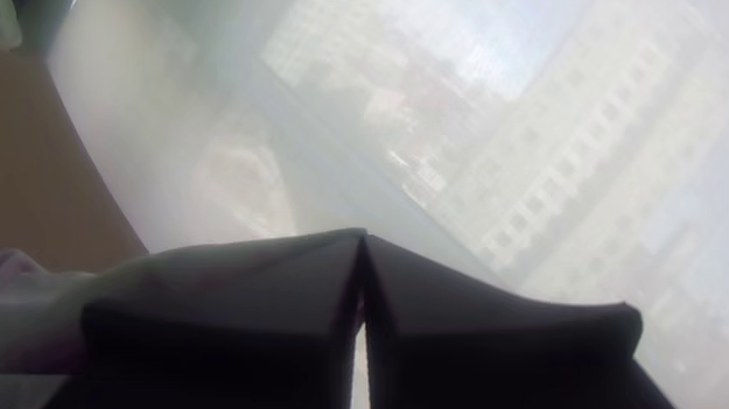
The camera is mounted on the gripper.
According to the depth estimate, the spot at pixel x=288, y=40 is 0.567 m from the camera.
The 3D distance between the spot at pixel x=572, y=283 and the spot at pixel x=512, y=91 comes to 0.264 m.
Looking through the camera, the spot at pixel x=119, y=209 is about 0.478 m away.
